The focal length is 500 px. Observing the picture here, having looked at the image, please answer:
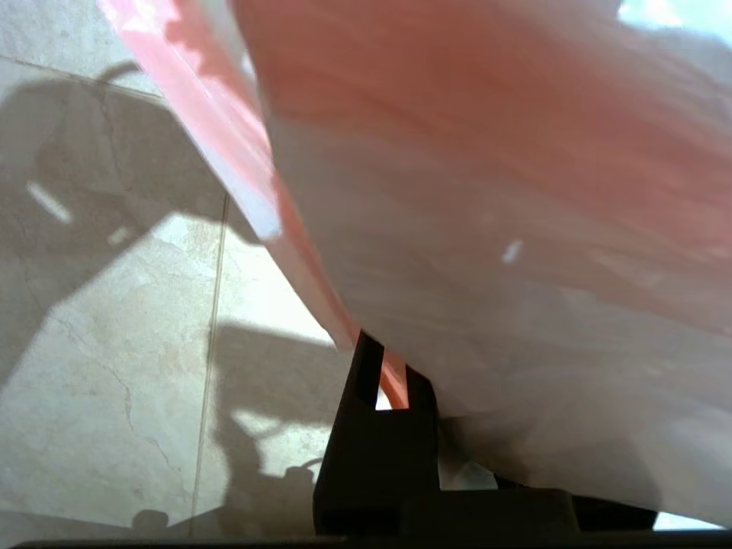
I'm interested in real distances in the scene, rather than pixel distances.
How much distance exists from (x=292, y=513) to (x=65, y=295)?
11.06 inches

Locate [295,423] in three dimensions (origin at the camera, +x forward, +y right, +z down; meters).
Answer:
(0.415, -0.058, 0.124)

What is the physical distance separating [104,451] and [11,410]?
83 millimetres

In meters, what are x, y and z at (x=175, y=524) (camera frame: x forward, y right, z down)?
(0.499, -0.188, 0.249)

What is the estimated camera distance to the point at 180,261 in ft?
1.089

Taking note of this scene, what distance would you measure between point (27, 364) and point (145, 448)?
0.119 m

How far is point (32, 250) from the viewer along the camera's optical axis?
34.1cm

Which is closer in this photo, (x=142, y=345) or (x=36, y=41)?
(x=36, y=41)

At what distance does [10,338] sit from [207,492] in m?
0.216

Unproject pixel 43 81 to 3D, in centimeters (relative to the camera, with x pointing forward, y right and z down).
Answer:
(28.3, -17.5, -10.5)

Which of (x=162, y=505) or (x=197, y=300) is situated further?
(x=162, y=505)

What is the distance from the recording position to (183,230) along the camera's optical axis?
12.56 inches

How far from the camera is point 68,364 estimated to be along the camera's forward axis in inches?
15.89

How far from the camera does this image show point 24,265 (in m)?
0.349

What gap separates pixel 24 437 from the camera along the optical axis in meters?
0.462

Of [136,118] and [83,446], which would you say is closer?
[136,118]

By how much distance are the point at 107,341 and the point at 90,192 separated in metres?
0.125

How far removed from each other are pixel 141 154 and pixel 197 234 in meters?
0.056

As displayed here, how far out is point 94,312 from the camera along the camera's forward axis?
366 mm

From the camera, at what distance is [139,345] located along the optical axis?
0.378 meters

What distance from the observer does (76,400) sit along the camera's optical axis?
1.407 ft
